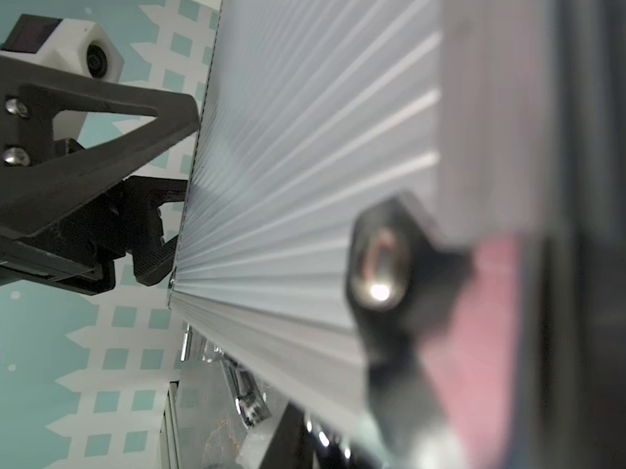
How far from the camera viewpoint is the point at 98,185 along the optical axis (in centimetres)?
14.1

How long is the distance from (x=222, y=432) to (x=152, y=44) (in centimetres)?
54.7

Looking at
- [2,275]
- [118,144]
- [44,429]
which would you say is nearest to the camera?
[118,144]

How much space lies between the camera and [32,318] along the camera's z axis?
1.700 ft

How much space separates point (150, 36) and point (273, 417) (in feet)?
1.965

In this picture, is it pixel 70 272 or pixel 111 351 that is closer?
pixel 70 272

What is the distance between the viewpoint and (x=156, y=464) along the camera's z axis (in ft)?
1.858

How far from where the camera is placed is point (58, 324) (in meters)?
0.531

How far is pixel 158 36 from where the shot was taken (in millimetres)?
569

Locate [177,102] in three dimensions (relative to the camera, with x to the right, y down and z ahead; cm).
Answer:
(-5.7, -5.3, 15.1)

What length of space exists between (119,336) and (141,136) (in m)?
0.512

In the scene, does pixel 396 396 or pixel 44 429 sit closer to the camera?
pixel 396 396

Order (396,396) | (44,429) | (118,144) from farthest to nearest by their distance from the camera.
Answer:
(44,429)
(118,144)
(396,396)

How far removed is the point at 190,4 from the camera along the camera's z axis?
58.6 centimetres

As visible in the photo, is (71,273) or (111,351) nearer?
(71,273)

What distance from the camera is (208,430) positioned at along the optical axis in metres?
0.326

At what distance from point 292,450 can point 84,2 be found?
2.189ft

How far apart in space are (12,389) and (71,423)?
9.0 centimetres

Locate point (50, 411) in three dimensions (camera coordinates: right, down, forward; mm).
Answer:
(-371, 235, 533)

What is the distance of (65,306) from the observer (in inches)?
20.95

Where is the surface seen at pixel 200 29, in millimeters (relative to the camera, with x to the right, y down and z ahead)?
(-189, -326, 594)

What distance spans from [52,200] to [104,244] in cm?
7.6

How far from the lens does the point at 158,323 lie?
58.4cm
